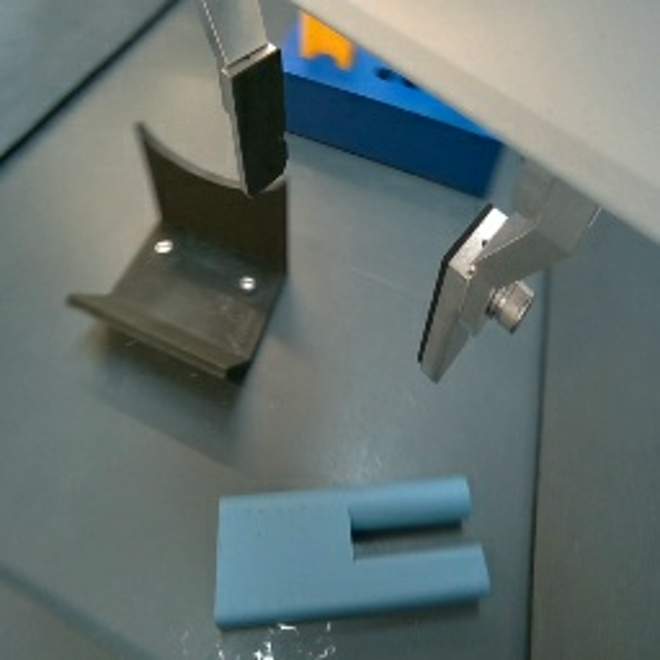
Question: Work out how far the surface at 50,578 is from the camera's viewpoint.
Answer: That's 227 mm.

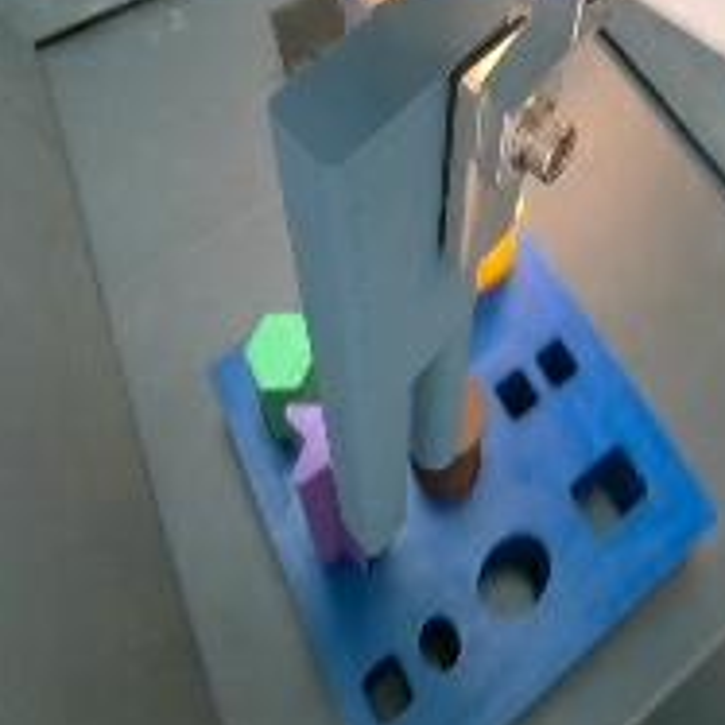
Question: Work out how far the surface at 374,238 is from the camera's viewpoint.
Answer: That's 128 mm.

